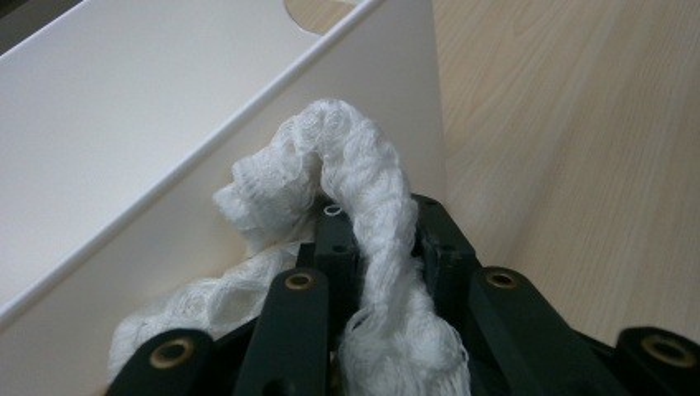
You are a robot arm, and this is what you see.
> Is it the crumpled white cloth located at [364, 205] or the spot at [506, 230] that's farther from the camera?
Probably the spot at [506, 230].
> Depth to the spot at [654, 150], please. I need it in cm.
The depth is 20.4 centimeters.
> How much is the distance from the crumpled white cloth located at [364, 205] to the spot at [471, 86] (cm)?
That's roughly 22.5 centimeters.
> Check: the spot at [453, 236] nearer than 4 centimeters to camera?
nope
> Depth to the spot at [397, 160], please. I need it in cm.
I'd say 9.2 centimeters.
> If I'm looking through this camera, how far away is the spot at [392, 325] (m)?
Maybe 0.073 meters.
